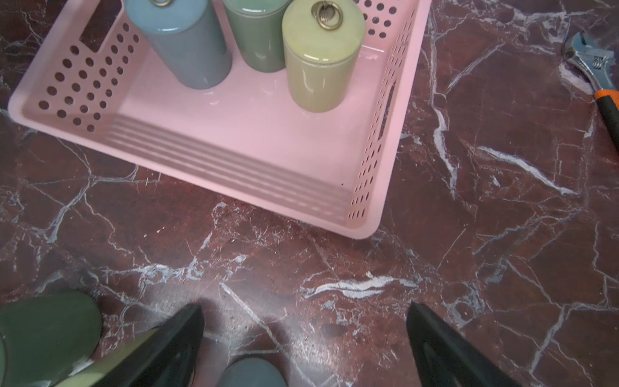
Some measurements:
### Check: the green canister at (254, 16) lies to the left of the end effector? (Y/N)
Y

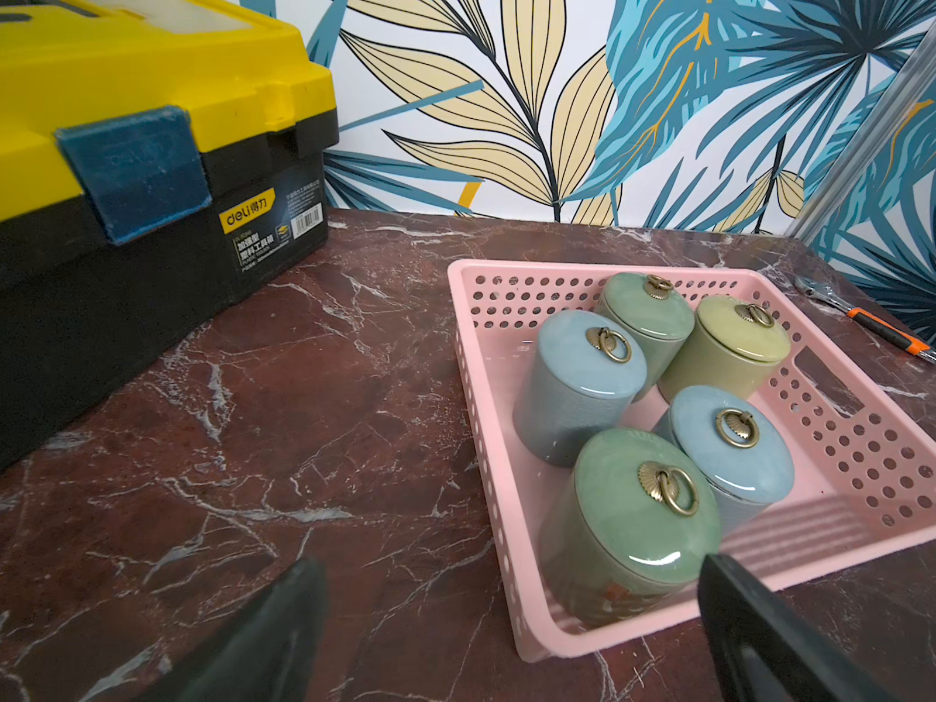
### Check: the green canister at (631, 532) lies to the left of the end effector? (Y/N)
N

